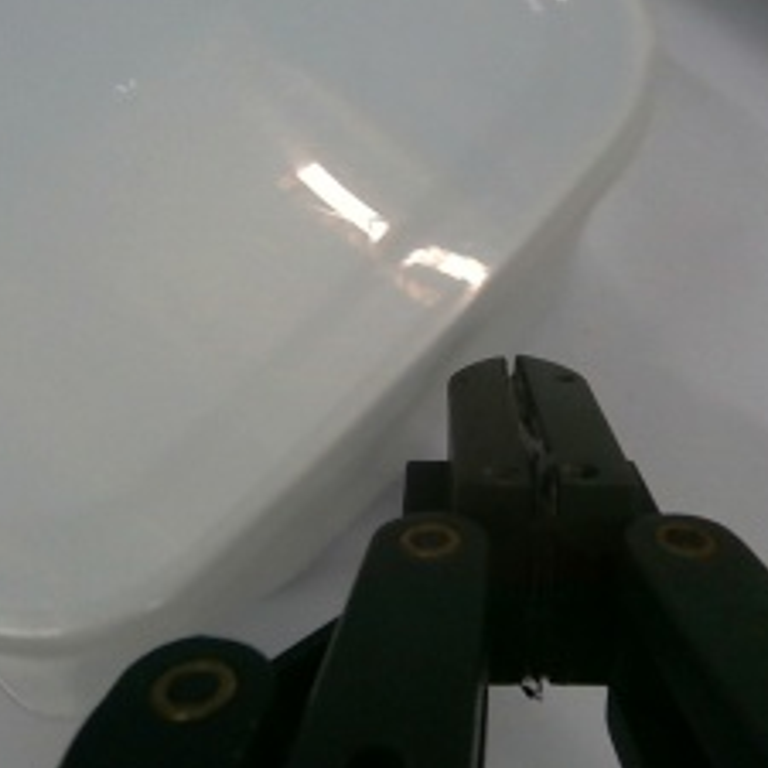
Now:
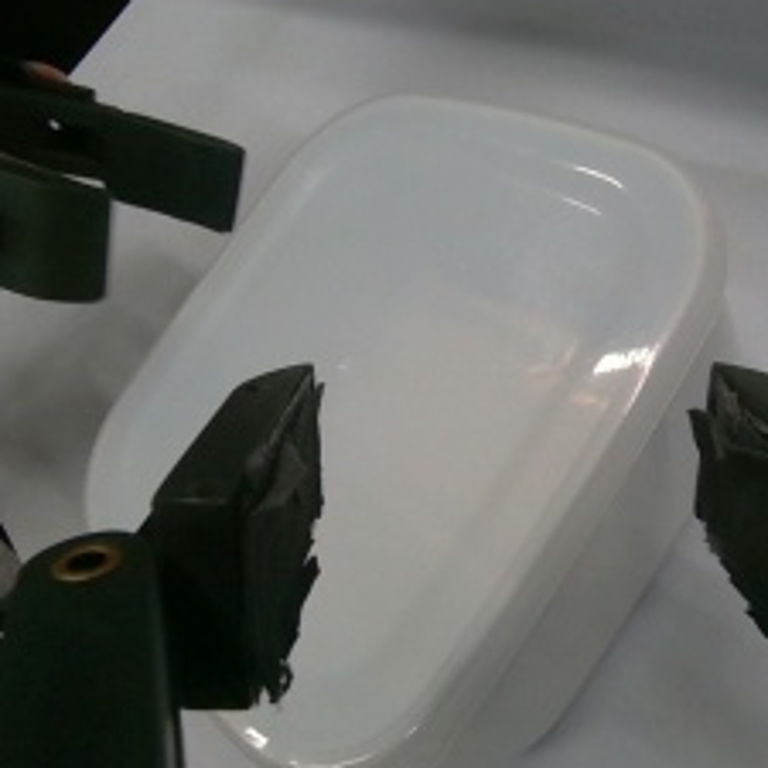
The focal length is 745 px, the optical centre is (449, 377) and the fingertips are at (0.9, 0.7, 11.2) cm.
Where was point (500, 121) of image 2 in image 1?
out of view
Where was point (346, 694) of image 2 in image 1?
[70, 535]
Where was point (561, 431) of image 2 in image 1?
[376, 306]
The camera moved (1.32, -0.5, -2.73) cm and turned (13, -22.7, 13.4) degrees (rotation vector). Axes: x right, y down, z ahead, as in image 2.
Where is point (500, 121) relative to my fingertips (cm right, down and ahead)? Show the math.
In image 1: out of view, so can't triangulate
Depth ≈ 15.0 cm
Right of the camera = (x - centre x) * depth / focal length = (500 - 449) * 15.0 / 745 = 1.0 cm
Down from the camera = (y - centre y) * depth / focal length = (121 - 377) * 15.0 / 745 = -5.2 cm
Offset = (right, down, depth) - fingertips = (1.0, -5.2, 15.0) - (0.9, 0.7, 11.2) = (0.1, -5.9, 3.8) cm
Is that point where the fingertips would close? no
